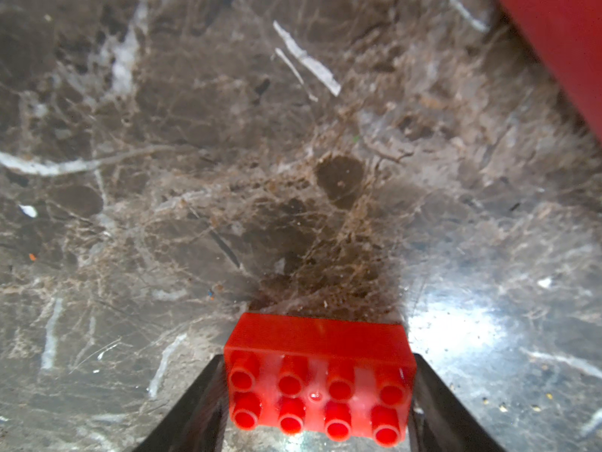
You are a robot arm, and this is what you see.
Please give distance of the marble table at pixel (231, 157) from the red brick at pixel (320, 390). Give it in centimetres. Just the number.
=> 7.9
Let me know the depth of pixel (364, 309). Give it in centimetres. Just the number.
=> 9.6
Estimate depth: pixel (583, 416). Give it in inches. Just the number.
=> 3.7
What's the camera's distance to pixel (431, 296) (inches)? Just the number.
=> 3.6
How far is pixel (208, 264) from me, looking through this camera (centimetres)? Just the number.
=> 10.1
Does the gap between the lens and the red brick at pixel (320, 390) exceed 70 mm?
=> Yes
